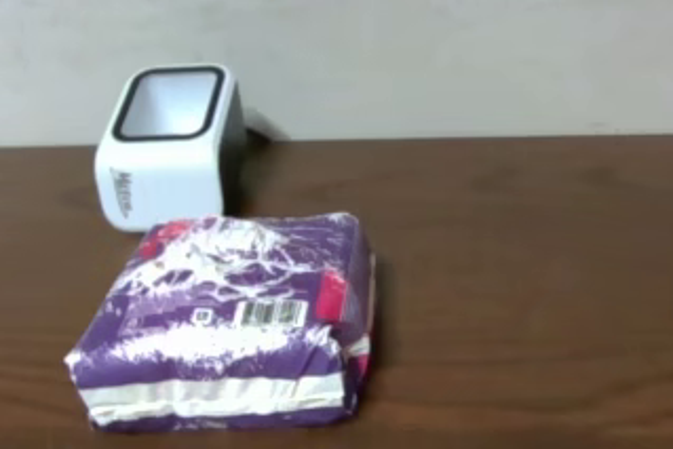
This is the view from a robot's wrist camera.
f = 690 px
For grasp planning: is the width of the purple packet more than 300 mm? Answer: no
Which 3D move takes the barcode at (260,315) to the purple packet at (222,346), stated as camera left/right, up/down and forward/back distances? I need it in mm. Answer: left: 15, then down: 13, then back: 9
